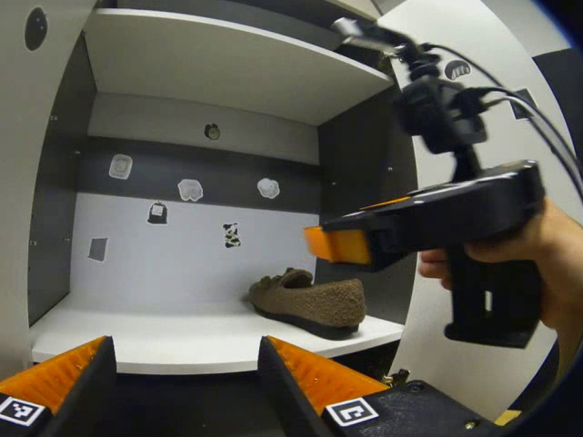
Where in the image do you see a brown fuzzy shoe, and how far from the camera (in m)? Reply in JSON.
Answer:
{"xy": [311, 301], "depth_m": 0.368}

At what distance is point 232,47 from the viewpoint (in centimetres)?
33.8

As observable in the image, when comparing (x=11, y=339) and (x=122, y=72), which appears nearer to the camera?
(x=11, y=339)

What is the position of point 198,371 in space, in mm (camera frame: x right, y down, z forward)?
(-75, 168, 234)

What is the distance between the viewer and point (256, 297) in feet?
1.481

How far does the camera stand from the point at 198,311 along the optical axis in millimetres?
432

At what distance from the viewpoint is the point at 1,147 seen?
102 millimetres

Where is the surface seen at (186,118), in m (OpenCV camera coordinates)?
(-0.181, -0.212, 0.480)

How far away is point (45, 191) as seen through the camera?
9.11 inches

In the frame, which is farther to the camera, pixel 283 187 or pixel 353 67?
pixel 283 187

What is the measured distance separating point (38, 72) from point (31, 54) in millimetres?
24

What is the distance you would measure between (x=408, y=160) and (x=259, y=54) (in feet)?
0.902

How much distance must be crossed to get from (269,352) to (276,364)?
0.046ft

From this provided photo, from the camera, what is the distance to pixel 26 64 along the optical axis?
105 millimetres

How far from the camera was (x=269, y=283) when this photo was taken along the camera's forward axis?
1.431ft

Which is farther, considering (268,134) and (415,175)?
(268,134)

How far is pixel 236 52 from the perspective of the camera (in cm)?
35.1

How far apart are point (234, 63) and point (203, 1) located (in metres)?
0.175
